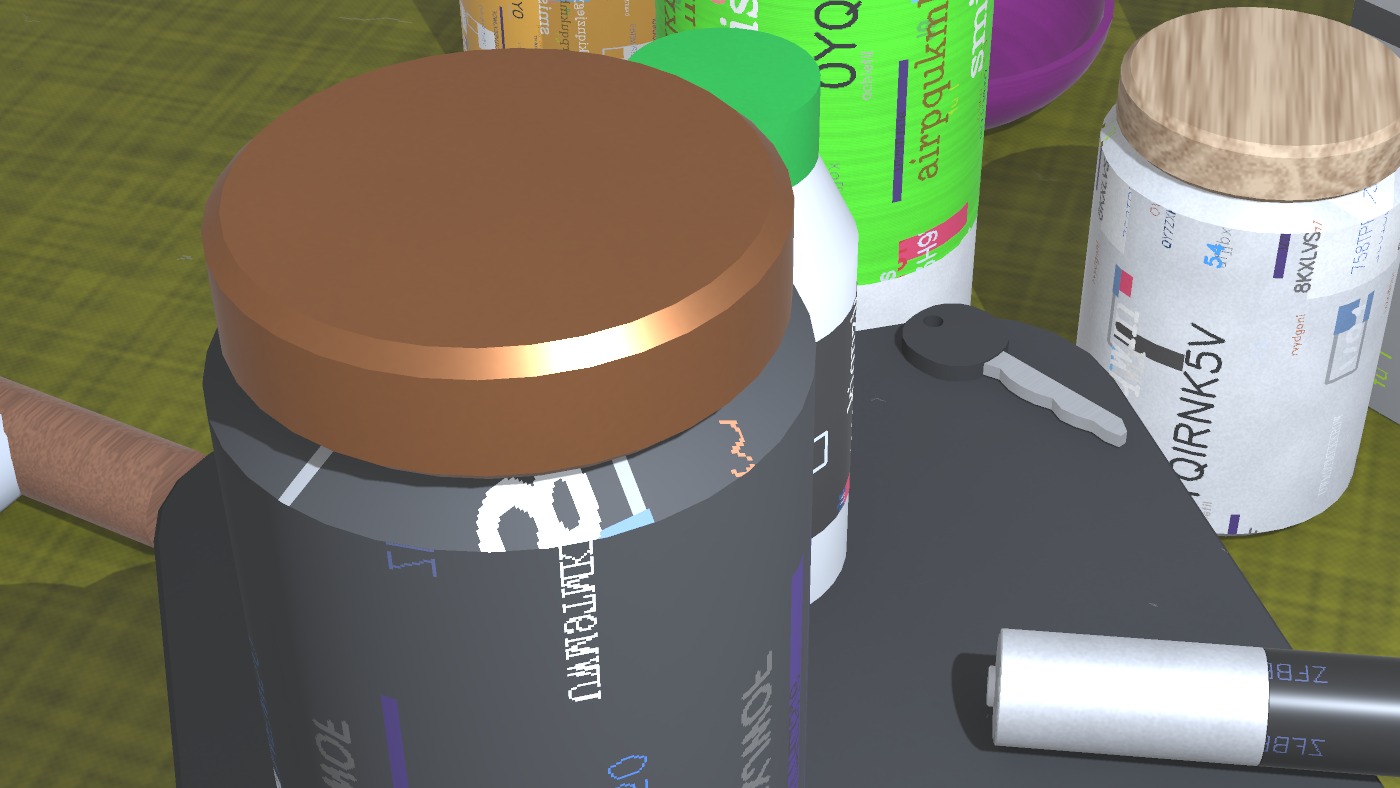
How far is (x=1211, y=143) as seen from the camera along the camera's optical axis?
0.50 metres

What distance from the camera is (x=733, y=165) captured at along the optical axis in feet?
0.72

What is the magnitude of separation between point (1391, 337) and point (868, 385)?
0.22 metres

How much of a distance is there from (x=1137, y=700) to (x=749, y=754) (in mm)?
118

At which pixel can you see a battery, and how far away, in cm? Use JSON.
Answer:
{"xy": [1196, 702], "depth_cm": 33.8}

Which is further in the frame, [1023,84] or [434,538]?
[1023,84]

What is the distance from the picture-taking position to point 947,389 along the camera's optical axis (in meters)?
0.42

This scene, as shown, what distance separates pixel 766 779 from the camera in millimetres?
245

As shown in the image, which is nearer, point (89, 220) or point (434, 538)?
point (434, 538)

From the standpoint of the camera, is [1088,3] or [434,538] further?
[1088,3]

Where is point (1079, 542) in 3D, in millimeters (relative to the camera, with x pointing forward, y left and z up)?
(391, -66, -26)

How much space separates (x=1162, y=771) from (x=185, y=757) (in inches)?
6.04

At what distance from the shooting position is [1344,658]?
342 mm

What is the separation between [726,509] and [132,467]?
36.8 cm

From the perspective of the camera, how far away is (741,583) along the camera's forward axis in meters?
0.22

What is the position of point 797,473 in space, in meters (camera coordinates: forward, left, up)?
(0.225, -0.010, -0.008)

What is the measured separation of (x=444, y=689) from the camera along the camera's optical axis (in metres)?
0.22

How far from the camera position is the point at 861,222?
57.3 centimetres
